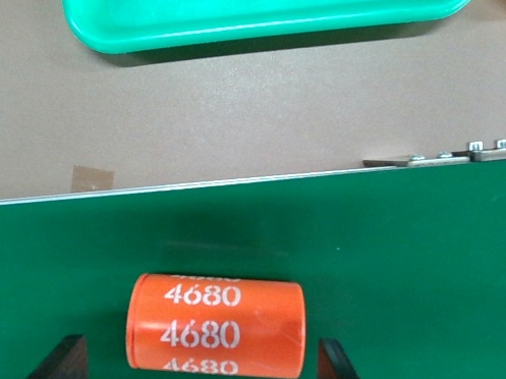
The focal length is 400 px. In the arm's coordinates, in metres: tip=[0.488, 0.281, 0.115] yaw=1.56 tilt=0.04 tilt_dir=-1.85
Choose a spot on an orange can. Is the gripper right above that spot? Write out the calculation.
Orange can: pixel (191, 324)
Going straight down, the gripper lands at: (207, 337)
Offset right in the image ≈ -0.007 m
Offset up in the image ≈ 0.005 m
Image right, in the arm's axes = (cos(yaw), sin(yaw)) = (cos(1.56), sin(1.56)) = (0.011, 1.000)
Image up, in the arm's axes = (-sin(yaw), cos(yaw)) = (-1.000, 0.011)
Move = offset right * image right + offset up * image up = -0.007 * (0.011, 1.000) + 0.005 * (-1.000, 0.011) = (-0.005, -0.007) m
New position = tip + move = (0.488, 0.281) + (-0.005, -0.007) = (0.483, 0.274) m
Distance to move = sqrt((-0.005)^2 + (-0.007)^2) = 0.009 m
Lined up (within 0.02 m)? 0.009 < 0.02, so yes
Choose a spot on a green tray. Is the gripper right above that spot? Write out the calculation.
Green tray: pixel (125, 4)
Going straight down, the gripper lands at: (207, 337)
Offset right in the image ≈ -0.061 m
Offset up in the image ≈ 0.182 m
Image right, in the arm's axes = (cos(yaw), sin(yaw)) = (cos(1.56), sin(1.56)) = (0.011, 1.000)
Image up, in the arm's axes = (-sin(yaw), cos(yaw)) = (-1.000, 0.011)
Move = offset right * image right + offset up * image up = -0.061 * (0.011, 1.000) + 0.182 * (-1.000, 0.011) = (-0.183, -0.059) m
New position = tip + move = (0.488, 0.281) + (-0.183, -0.059) = (0.305, 0.222) m
Distance to move = sqrt((-0.183)^2 + (-0.059)^2) = 0.192 m
Lined up (within 0.02 m)? 0.192 >= 0.02, so no
